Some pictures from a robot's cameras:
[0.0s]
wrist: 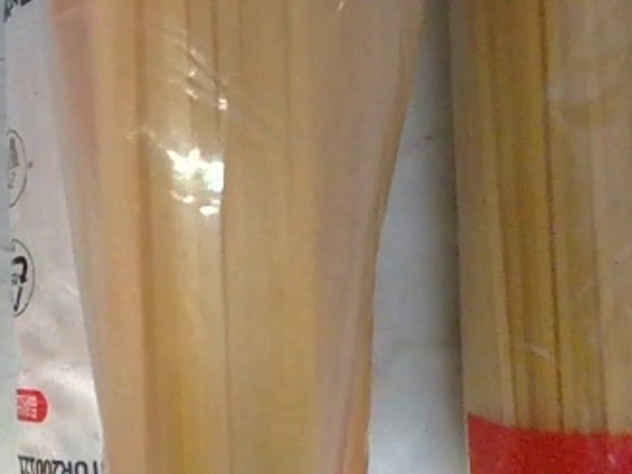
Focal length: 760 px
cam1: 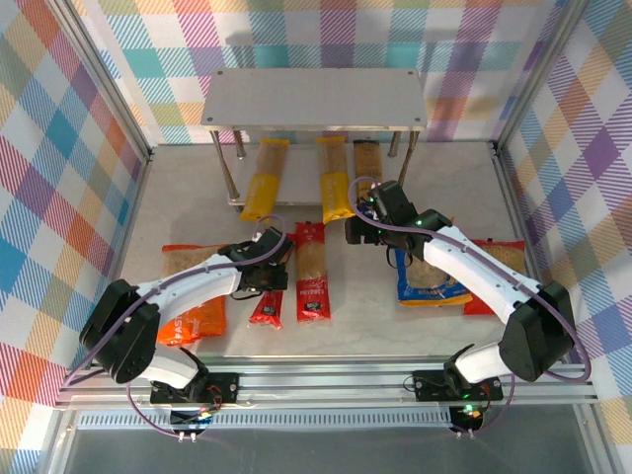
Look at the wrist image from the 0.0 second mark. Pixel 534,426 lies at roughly 5 inches from the camera.
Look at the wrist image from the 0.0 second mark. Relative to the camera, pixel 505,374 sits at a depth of 5 inches.
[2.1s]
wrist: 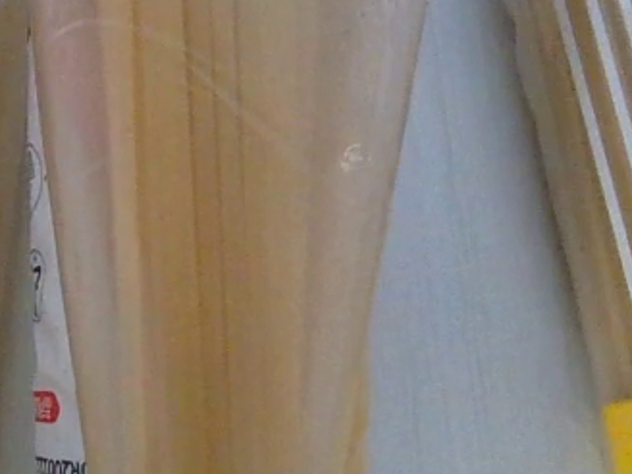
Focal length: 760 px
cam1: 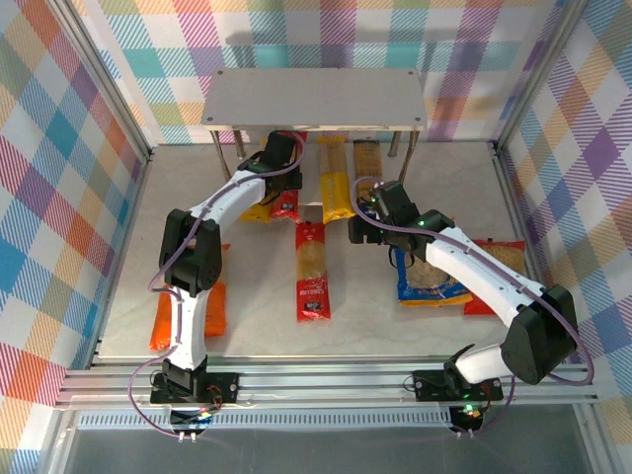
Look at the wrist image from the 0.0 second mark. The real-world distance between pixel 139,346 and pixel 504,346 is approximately 3 inches.
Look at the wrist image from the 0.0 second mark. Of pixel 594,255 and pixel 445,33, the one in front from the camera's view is pixel 594,255.
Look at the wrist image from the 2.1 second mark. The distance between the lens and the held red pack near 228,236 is 2 inches.
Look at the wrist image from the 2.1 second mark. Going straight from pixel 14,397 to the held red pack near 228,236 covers 4 inches.
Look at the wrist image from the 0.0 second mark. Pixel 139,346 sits 2 inches from the camera.
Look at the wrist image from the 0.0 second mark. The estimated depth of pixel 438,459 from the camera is 6 inches.
